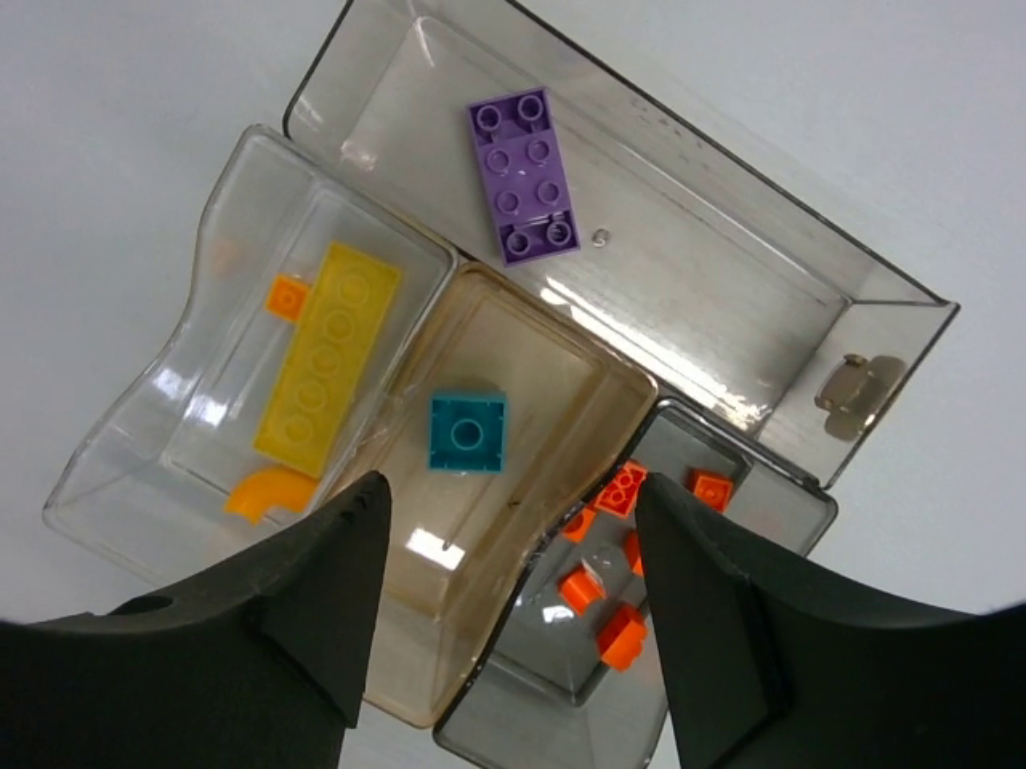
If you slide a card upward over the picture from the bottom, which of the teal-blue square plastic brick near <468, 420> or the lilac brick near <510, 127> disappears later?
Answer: the lilac brick
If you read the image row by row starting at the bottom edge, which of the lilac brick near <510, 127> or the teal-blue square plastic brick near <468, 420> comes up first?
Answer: the teal-blue square plastic brick
